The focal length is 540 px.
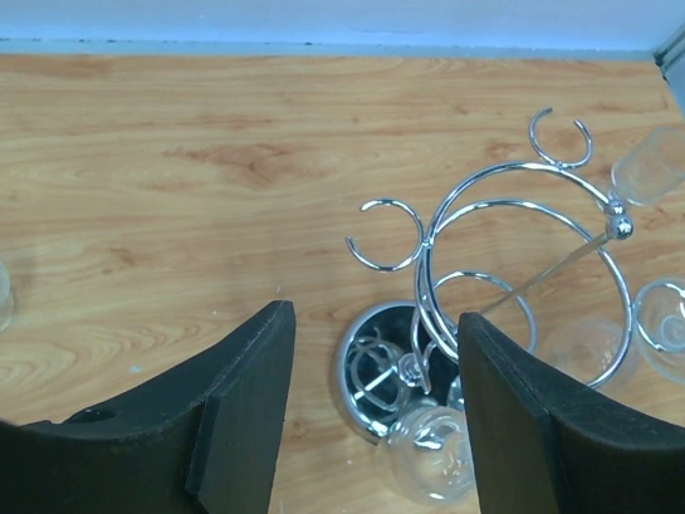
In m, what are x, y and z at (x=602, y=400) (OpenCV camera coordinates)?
(0.040, 0.022, 0.082)

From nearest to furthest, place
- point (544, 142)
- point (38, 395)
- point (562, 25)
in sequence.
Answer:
point (38, 395) → point (544, 142) → point (562, 25)

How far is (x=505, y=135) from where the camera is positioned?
2.285 feet

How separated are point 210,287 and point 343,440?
18.9 cm

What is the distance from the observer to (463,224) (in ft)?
2.042

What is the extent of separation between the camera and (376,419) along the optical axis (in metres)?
0.490

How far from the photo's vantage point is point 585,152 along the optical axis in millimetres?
721

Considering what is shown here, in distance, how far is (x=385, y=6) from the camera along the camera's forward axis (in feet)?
2.166

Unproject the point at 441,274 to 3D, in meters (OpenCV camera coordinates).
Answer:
(0.109, 0.019, 0.589)

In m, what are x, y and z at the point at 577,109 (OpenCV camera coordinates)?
(0.337, -0.210, 0.752)

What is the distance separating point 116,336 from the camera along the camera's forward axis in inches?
19.15

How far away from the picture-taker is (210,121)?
596 mm

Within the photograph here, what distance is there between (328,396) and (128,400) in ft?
1.435

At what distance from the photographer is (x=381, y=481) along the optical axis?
488mm

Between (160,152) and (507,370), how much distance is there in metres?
0.534

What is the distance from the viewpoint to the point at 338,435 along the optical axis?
1.626 feet

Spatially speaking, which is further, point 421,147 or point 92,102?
point 421,147

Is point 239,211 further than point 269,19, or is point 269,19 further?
point 269,19

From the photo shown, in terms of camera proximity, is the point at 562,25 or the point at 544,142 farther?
the point at 562,25

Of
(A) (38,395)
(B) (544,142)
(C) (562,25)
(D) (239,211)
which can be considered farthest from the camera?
(C) (562,25)

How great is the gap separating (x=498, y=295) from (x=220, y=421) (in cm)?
54.6

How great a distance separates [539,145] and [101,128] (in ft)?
1.721

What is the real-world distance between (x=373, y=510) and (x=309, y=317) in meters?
0.184
